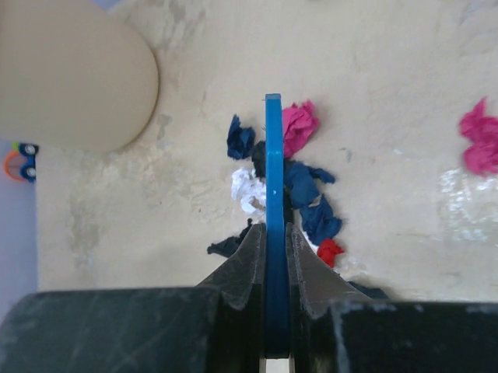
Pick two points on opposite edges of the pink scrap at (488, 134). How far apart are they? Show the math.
Real span ≈ 7.4 cm
Edges: (483, 98), (494, 173)
Span in pixels = √((494 - 483)² + (173 - 98)²) = 76 px
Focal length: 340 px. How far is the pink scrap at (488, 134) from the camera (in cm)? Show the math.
Distance = focal length × real span / span in pixels = 340 × 7.4 / 76 = 33.1 cm
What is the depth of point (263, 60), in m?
0.449
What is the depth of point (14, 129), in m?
0.391
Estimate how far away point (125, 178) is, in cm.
55.2
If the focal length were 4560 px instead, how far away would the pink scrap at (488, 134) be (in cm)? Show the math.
Distance = focal length × real span / span in pixels = 4560 × 7.4 / 76 = 444.0 cm
